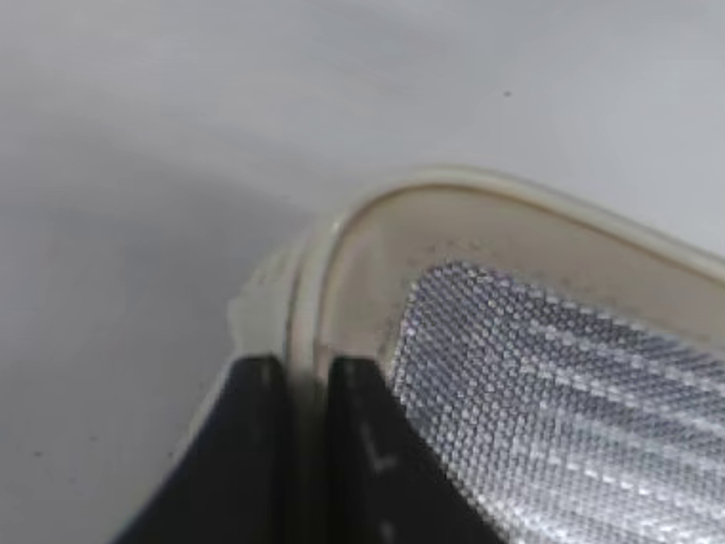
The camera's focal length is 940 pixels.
Out of the spot at (216,497) and the spot at (538,105), the one further from the camera is the spot at (538,105).
Measured from the camera, the farther of the spot at (523,132) and the spot at (98,237) is the spot at (523,132).
The spot at (189,104) appears at a camera distance of 28 cm.
The z-distance from the camera to the spot at (233,525) is 8 cm.
The spot at (247,153) lies at a distance from the spot at (523,132) of about 9 cm.
Between the spot at (98,237) and the spot at (538,105), the distance is 14 cm.
The actual distance between the spot at (233,525) and the spot at (189,104) is close to 21 cm.
